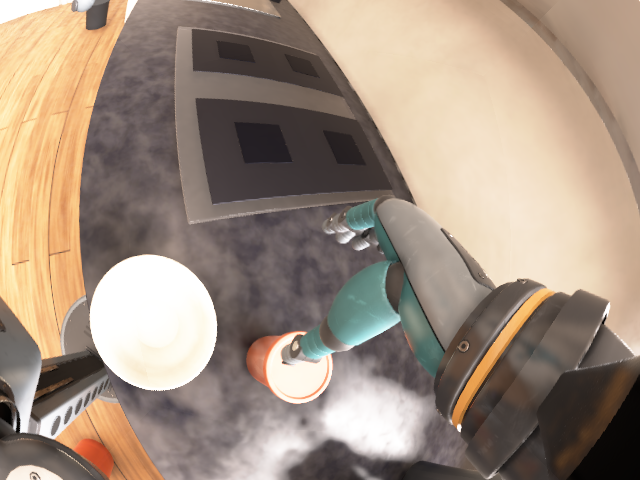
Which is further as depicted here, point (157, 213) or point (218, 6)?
point (218, 6)

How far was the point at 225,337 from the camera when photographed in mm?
293

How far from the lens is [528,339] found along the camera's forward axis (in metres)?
0.040

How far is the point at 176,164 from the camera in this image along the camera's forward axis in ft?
1.084

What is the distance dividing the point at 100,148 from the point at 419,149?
0.747m

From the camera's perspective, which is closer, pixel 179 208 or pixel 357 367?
pixel 179 208

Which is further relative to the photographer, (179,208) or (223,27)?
(223,27)

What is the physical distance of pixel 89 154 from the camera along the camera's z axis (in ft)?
0.794

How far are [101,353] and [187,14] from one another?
3.022 feet

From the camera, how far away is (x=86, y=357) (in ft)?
1.538

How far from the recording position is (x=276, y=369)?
8.97 inches

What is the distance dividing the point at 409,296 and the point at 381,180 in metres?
0.558

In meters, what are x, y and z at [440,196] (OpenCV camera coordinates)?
(0.334, -0.120, 0.608)

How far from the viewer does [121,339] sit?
20.2 cm

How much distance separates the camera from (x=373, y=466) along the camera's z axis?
32.1 cm

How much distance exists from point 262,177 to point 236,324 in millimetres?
241

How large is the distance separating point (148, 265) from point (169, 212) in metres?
0.100

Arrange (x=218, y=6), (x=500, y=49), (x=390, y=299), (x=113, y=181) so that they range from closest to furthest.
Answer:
1. (x=390, y=299)
2. (x=113, y=181)
3. (x=500, y=49)
4. (x=218, y=6)

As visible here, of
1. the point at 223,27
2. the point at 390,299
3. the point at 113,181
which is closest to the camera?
the point at 390,299

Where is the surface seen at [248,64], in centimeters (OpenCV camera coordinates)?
(-18.2, -44.6, 48.6)

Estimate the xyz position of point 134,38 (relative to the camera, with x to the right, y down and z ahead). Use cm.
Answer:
(-47.2, -51.3, 33.0)

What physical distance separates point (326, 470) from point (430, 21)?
1105mm

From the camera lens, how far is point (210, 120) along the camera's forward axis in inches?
14.71
